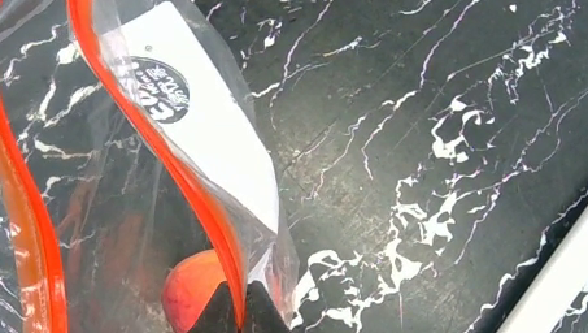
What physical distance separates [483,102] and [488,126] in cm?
1.7

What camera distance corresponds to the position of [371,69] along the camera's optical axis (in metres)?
0.385

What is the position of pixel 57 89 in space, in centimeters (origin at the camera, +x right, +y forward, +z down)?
(-15.7, 36.7, -5.1)

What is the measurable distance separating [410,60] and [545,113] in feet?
0.318

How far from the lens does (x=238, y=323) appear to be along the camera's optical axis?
11.3 centimetres

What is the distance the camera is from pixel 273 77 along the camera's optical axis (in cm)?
37.9

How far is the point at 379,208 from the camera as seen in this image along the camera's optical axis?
379 millimetres

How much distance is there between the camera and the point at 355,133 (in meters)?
0.381

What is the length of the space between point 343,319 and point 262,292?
0.827 feet

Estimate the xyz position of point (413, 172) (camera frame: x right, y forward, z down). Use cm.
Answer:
(7.8, 38.2, 0.5)

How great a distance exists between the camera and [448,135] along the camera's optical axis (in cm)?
38.6

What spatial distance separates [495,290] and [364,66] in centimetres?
17.3

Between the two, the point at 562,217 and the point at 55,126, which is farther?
the point at 562,217

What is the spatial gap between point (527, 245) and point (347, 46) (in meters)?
0.179

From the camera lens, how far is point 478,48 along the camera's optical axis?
0.391 m

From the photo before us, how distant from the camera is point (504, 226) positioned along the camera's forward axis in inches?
15.14

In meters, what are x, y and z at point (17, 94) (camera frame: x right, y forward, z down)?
(-0.183, 0.363, -0.048)

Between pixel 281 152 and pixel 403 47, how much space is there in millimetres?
106

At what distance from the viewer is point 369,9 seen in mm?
387
